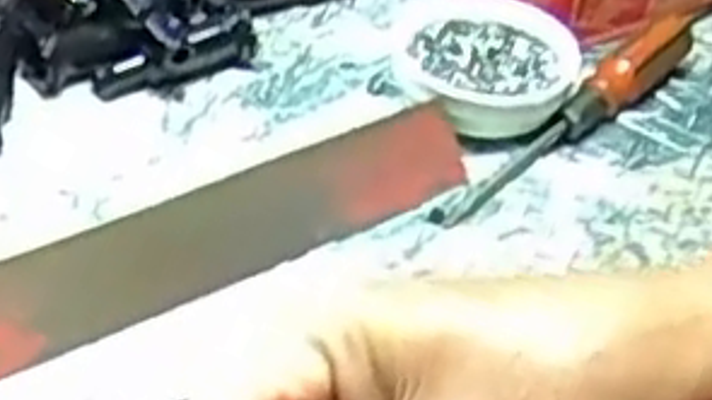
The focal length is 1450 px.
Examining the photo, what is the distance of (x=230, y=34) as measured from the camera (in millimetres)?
594

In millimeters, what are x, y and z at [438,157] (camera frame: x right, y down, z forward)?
(31, -16, 551)

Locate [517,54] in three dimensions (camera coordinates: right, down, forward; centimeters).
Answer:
(6.6, -6.0, 59.5)

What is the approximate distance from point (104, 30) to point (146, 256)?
0.135 meters

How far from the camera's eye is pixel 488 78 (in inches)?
23.47

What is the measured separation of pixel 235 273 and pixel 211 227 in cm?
1.8

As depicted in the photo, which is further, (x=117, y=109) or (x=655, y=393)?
(x=117, y=109)

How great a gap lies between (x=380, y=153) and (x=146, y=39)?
0.110 metres

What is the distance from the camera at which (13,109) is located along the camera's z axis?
0.568 m

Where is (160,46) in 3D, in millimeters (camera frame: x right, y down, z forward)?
(-77, -60, 575)

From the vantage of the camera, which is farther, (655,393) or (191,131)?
(191,131)

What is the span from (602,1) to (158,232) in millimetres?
238

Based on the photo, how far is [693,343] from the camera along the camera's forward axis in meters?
0.300

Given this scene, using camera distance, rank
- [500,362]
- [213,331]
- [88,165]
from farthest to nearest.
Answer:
1. [88,165]
2. [213,331]
3. [500,362]

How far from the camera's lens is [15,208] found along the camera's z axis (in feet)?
1.709

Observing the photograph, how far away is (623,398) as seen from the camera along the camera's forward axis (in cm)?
29.0

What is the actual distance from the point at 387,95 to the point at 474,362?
1.049 ft

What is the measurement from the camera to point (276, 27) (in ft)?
2.063

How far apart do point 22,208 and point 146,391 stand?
0.106 meters

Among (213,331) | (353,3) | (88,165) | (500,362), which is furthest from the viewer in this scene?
(353,3)

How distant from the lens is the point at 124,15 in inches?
23.01

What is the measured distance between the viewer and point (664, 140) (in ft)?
1.927
